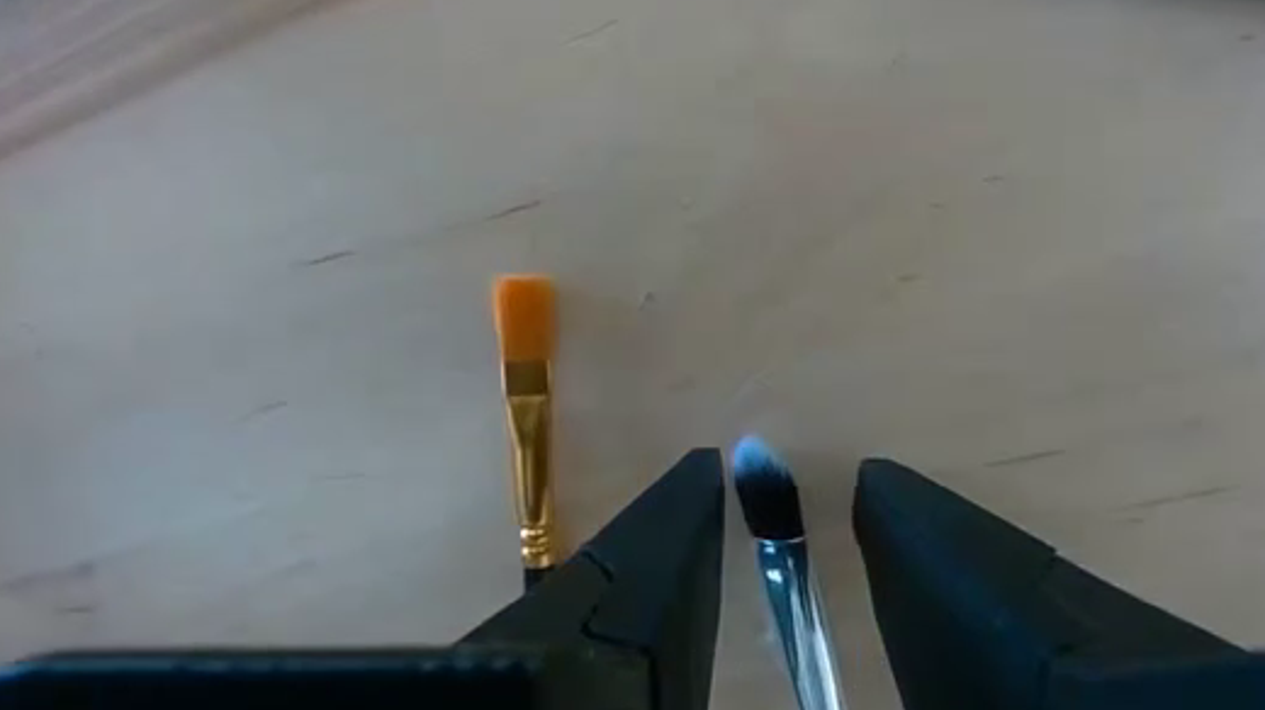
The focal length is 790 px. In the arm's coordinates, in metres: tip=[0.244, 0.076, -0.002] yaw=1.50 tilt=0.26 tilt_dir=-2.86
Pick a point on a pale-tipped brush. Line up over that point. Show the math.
Pale-tipped brush: at (774, 548)
Going straight down, the gripper lands at: (795, 484)
Gap right in the image ≈ -0.002 m
Gap up in the image ≈ -0.009 m
Image right, in the arm's axes = (cos(yaw), sin(yaw)) = (cos(1.50), sin(1.50)) = (0.071, 0.997)
Image up, in the arm's axes = (-sin(yaw), cos(yaw)) = (-0.997, 0.071)
Move = gap right × image right + gap up × image up = -0.002 × (0.071, 0.997) + (-0.009) × (-0.997, 0.071) = (0.009, -0.003) m
Goal = tip + move = (0.244, 0.076) + (0.009, -0.003) = (0.253, 0.073) m
Distance to move = √(0.009² + (-0.003)²) = 0.009 m
Lined up to begin with (within 0.02 m)? 0.009 < 0.02, so yes
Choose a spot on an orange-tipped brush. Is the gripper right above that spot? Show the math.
Orange-tipped brush: at (524, 399)
Going straight down, the gripper lands at: (795, 484)
Gap right in the image ≈ -0.038 m
Gap up in the image ≈ 0.011 m
Image right, in the arm's axes = (cos(yaw), sin(yaw)) = (cos(1.50), sin(1.50)) = (0.071, 0.997)
Image up, in the arm's axes = (-sin(yaw), cos(yaw)) = (-0.997, 0.071)
Move = gap right × image right + gap up × image up = -0.038 × (0.071, 0.997) + 0.011 × (-0.997, 0.071) = (-0.014, -0.037) m
Goal = tip + move = (0.244, 0.076) + (-0.014, -0.037) = (0.230, 0.039) m
Distance to move = √((-0.014)² + (-0.037)²) = 0.040 m
Lined up (within 0.02 m)? 0.040 ≥ 0.02, so no
